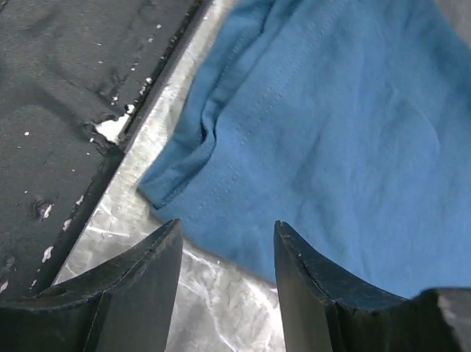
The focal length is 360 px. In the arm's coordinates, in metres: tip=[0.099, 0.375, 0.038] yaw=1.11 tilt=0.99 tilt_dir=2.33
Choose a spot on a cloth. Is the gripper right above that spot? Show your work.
Cloth: at (343, 118)
Where the gripper would land: (208, 226)
Offset right in the picture ≈ 0.073 m
Offset up in the picture ≈ 0.056 m
Picture right, in the arm's axes = (cos(yaw), sin(yaw)) = (cos(1.11), sin(1.11)) = (0.445, 0.896)
Picture up, in the arm's axes = (-sin(yaw), cos(yaw)) = (-0.896, 0.445)
Move = offset right × picture right + offset up × picture up = 0.073 × (0.445, 0.896) + 0.056 × (-0.896, 0.445) = (-0.018, 0.090) m
Goal = tip + move = (0.099, 0.375) + (-0.018, 0.090) = (0.081, 0.465) m
Length of the move = √((-0.018)² + 0.090²) = 0.092 m
Lined up (within 0.02 m)? 0.092 ≥ 0.02, so no
